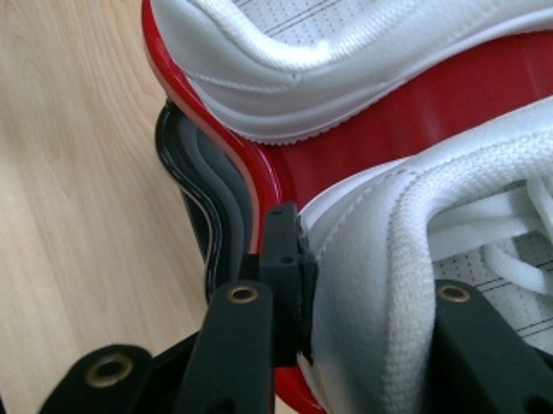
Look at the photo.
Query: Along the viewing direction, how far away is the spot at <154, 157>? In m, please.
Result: About 0.488 meters
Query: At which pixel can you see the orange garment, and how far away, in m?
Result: Not in this picture
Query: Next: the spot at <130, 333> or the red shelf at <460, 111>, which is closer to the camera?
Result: The red shelf at <460, 111>
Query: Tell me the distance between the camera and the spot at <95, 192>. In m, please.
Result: About 0.465 meters
